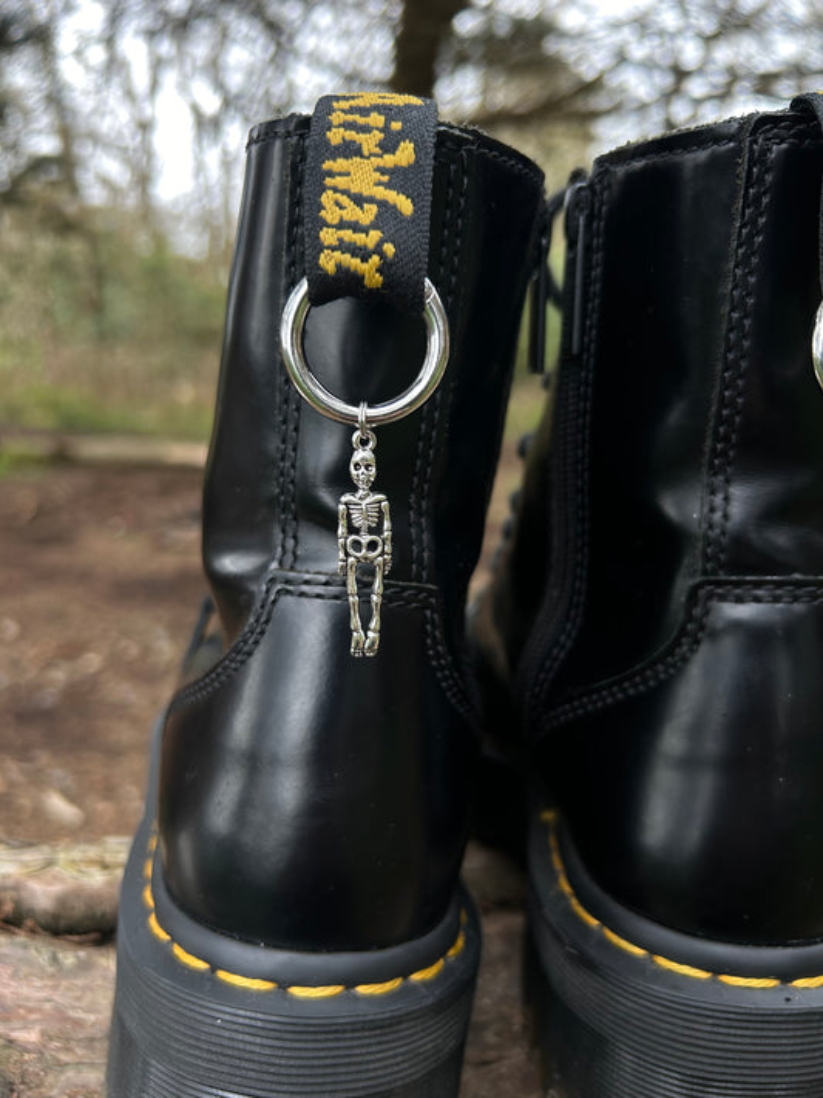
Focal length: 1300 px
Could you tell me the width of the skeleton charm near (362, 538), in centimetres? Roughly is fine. It measures about 1 centimetre.
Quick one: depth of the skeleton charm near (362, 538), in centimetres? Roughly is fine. Maybe 24 centimetres.
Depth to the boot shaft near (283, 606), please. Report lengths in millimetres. About 254 millimetres from the camera.
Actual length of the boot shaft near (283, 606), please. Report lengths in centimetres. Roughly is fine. Probably 16 centimetres.
